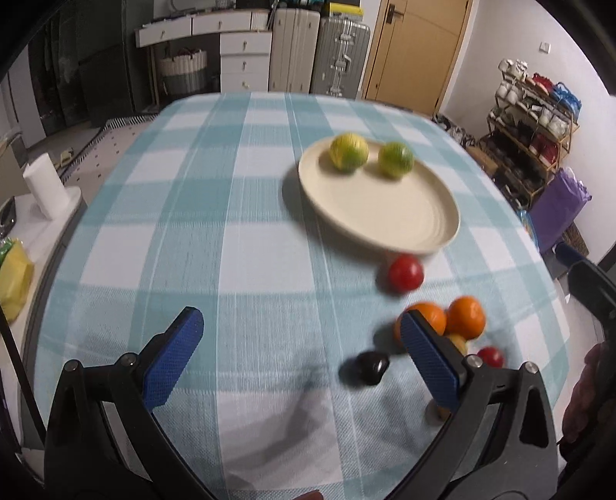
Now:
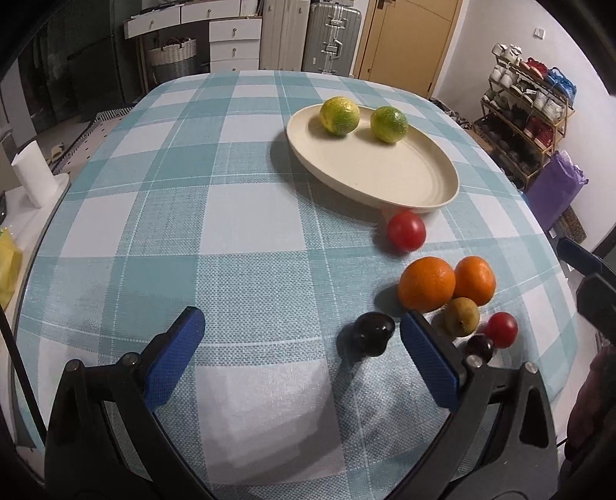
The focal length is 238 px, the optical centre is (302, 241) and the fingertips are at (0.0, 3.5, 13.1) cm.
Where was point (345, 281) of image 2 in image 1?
[349, 320]
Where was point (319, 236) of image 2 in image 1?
[326, 277]
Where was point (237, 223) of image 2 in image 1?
[252, 262]
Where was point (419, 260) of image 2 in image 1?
[414, 304]
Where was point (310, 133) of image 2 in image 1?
[320, 169]
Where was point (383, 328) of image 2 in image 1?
[379, 364]
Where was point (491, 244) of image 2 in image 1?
[486, 278]
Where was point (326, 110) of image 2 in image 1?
[336, 148]
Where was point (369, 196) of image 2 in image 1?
[373, 240]
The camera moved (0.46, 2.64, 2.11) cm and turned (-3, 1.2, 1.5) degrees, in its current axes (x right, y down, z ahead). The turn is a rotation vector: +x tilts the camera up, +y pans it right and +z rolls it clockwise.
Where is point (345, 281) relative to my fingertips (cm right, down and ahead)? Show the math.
Match in image 1: (349, 320)
Lens distortion: too large to triangulate
Depth ≈ 17.6 cm
Right of the camera = (x - centre x) · depth / focal length = (345 - 302) · 17.6 / 238 = 3.2 cm
Down from the camera = (y - centre y) · depth / focal length = (281 - 241) · 17.6 / 238 = 3.0 cm
Offset = (right, down, depth) - fingertips = (3.2, 3.0, 17.6) - (0.0, 3.5, 13.1) = (3.2, -0.5, 4.5) cm
Between the fingers? no
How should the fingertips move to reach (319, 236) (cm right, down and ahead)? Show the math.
Match in image 1: (326, 277)
Lens distortion: small
Corrected for the turn = (326, 277) rotated by (3, -1.2, -1.5) degrees = (322, 264)
Disparity in y = 264 - 236 = 28 px
Pixels from centre = 264 - 241 = 23 px
Depth = (focal length · move down - pixels from centre · move ahead) / disparity = (238 · 2.64 - 23 · 2.11) / 28 = (628.32 - 48.53) / 28 = 579.79 / 28 = 20.7 cm
Right of the camera = (x - centre x) · depth / focal length = (319 - 302) · 20.7 / 238 = 1.5 cm
Down from the camera = (y - centre y) · depth / focal length = (236 - 241) · 20.7 / 238 = -0.4 cm
Offset = (right, down, depth) - fingertips = (1.5, -0.4, 20.7) - (0.0, 3.5, 13.1) = (1.5, -3.9, 7.6) cm
Between the fingers? no
